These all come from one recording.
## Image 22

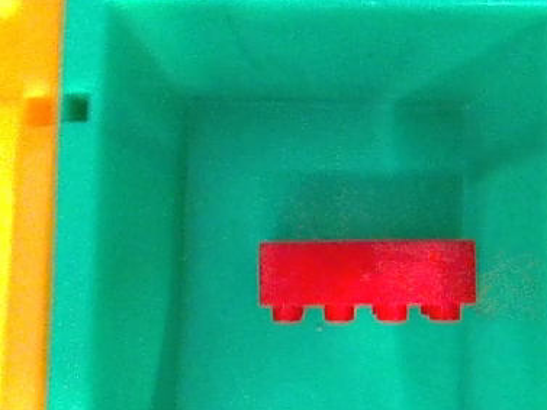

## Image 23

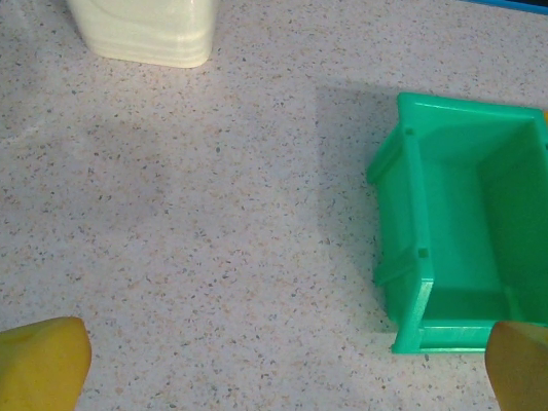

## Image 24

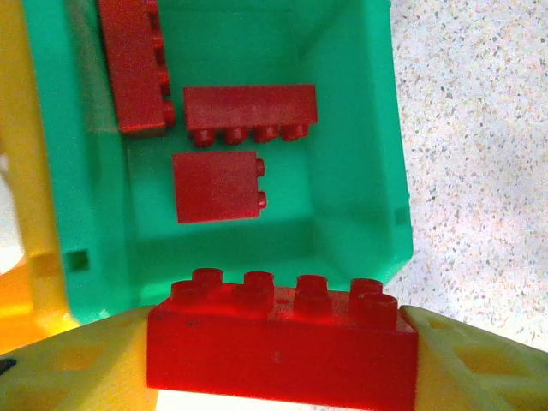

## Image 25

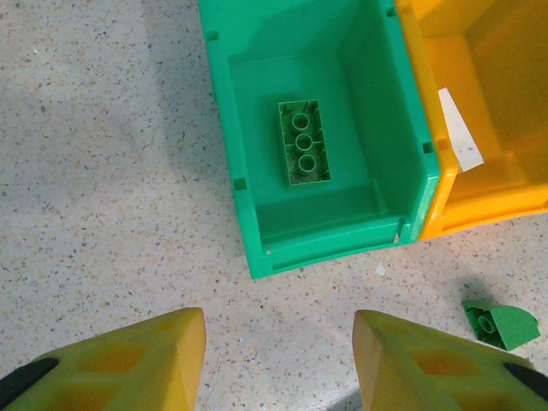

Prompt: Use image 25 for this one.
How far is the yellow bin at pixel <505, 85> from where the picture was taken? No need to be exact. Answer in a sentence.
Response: I'd say 27 centimetres.

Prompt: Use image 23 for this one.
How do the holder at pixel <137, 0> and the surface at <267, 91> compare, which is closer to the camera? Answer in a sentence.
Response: The holder at pixel <137, 0> is nearer the lens.

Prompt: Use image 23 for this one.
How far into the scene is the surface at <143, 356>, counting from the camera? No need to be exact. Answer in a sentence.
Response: The surface at <143, 356> sits about 27 centimetres away.

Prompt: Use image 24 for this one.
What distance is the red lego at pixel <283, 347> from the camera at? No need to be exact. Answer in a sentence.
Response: It's 8 centimetres away.

